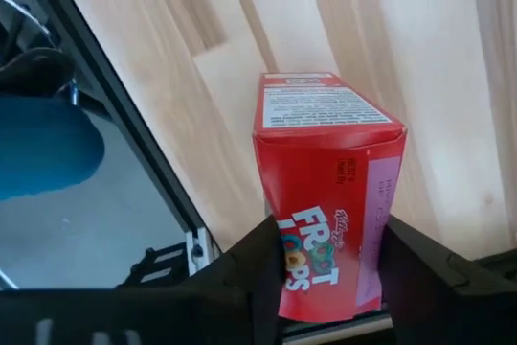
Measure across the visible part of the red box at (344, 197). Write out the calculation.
True size ≈ 3.7 cm
Edges: (266, 197), (393, 197)
Size in the image = 393 − 266 = 127 px
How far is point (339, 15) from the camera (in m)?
0.19
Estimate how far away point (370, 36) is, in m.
0.20
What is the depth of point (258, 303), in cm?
6.5
